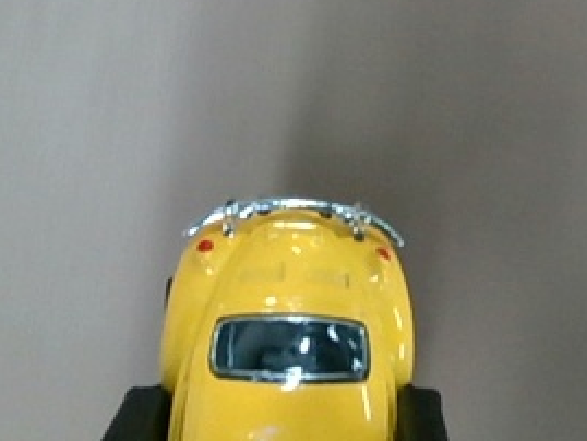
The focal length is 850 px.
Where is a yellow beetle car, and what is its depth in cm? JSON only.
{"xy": [291, 324], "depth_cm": 14.0}
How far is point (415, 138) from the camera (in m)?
0.291
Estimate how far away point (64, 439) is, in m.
0.285
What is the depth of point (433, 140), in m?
0.291
